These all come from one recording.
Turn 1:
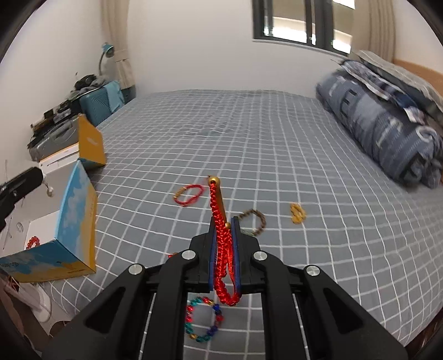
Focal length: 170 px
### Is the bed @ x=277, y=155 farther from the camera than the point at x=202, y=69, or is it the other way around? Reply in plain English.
Probably the point at x=202, y=69.

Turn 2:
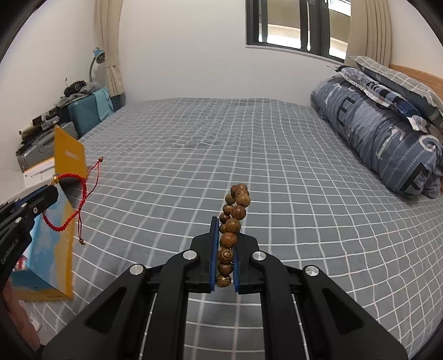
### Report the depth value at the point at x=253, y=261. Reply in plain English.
That's 7.4 centimetres.

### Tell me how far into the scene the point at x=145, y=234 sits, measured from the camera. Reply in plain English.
Around 28.7 centimetres.

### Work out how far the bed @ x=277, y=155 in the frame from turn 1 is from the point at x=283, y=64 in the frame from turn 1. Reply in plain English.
I'd say 83.3 centimetres.

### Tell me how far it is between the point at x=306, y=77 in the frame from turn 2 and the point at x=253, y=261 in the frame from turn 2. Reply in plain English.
About 121.9 centimetres apart.

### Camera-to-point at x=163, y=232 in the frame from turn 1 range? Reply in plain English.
The camera is 30.1 centimetres from the point at x=163, y=232 in the frame from turn 1.

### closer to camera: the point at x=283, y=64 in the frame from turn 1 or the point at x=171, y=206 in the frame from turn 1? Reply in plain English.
Should be the point at x=171, y=206 in the frame from turn 1.

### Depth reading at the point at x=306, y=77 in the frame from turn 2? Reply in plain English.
90.1 centimetres.

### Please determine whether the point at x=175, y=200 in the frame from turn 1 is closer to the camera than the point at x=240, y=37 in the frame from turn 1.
Yes

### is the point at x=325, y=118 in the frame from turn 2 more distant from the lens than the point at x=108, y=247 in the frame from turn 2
Yes

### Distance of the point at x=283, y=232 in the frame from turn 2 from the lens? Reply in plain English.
Approximately 30.1 centimetres.

